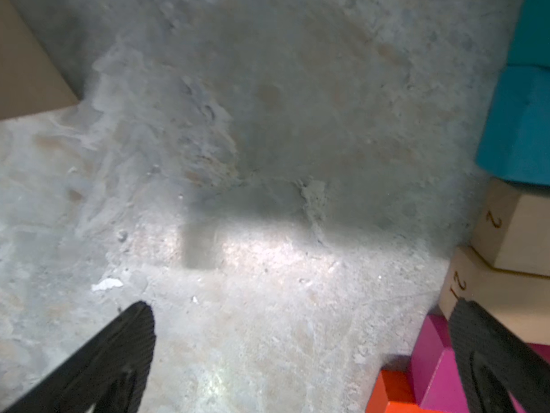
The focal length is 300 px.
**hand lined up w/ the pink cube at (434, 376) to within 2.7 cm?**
No

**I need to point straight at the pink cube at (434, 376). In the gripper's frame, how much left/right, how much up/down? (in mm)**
You'd move 49 mm to the right and 27 mm down.

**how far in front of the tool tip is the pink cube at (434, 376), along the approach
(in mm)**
6 mm more.

